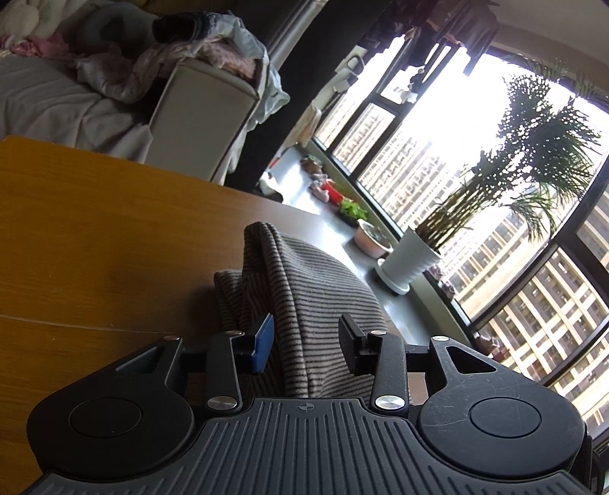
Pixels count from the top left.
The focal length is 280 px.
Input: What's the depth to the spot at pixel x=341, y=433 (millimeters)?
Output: 52mm
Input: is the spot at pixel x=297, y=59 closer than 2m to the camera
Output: yes
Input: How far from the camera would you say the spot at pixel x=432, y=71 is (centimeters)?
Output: 236.5cm
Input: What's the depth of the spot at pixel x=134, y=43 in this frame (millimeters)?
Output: 757mm
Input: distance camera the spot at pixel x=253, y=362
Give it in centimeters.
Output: 9.8cm
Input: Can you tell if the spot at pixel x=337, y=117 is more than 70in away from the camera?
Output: yes
